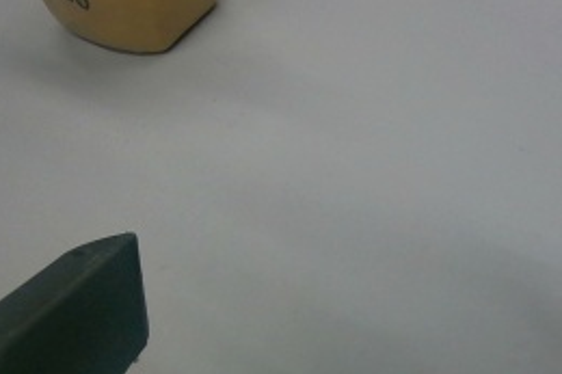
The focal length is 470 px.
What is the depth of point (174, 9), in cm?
20.4
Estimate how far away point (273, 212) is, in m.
0.16
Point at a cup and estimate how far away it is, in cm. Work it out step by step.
Position in the image: (130, 5)
Edge pixels: (48, 7), (212, 7)
Apparent size = 212 − 48 = 164 px
True size ≈ 7.2 cm
Depth = focal length × true size ÷ apparent size = 470 × 7.2 ÷ 164 = 20.6 cm
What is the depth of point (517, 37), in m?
0.20
